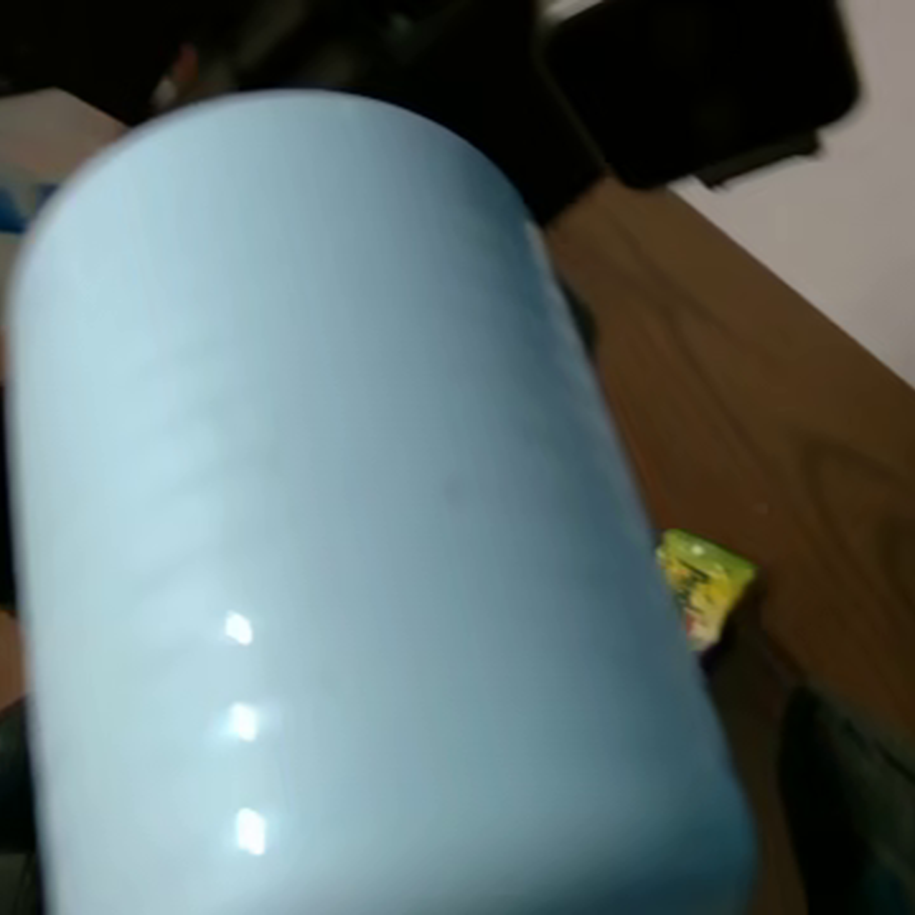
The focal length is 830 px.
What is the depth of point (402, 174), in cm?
8.9
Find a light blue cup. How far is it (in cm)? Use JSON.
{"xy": [377, 712], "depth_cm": 6.1}
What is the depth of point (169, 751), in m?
0.065
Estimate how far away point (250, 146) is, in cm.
8.7
